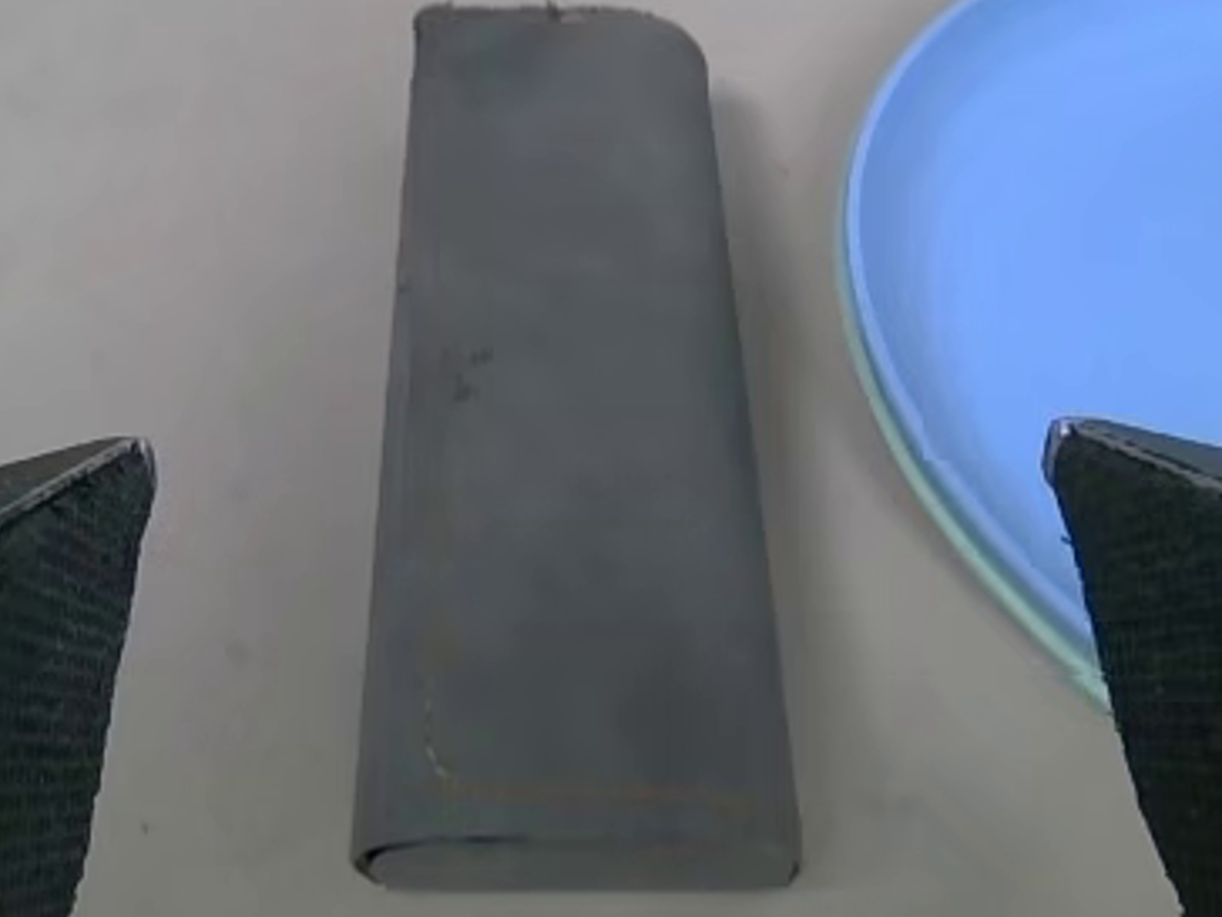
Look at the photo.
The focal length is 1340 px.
Planning a pinch grasp: is the grey case at x=572, y=723 narrower than the 3.1 in finger gap?
[A] Yes
[B] No

[A]

Say which is more distant from the camera: the grey case at x=572, y=723 or the light blue plate at x=1213, y=179.
[A] the light blue plate
[B] the grey case

[A]

What is the direct line distance between the grey case at x=572, y=723 and the light blue plate at x=1213, y=179?
[A] 6 in
[B] 13 in

[A]

